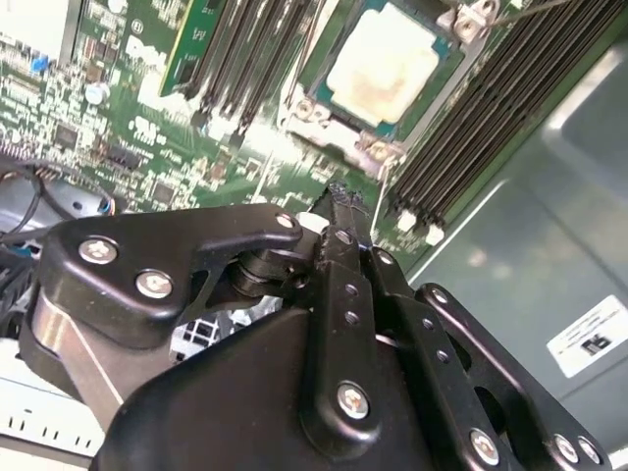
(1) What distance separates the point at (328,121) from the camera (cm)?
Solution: Approximately 20.2cm
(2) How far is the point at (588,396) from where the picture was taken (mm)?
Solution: Approximately 131mm
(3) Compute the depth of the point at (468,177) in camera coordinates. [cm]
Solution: Approximately 22.1cm
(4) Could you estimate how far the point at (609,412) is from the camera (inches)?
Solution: Approximately 4.9in
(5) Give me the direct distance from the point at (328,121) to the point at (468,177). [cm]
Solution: Approximately 8.7cm
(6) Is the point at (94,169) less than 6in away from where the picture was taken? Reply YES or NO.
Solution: NO
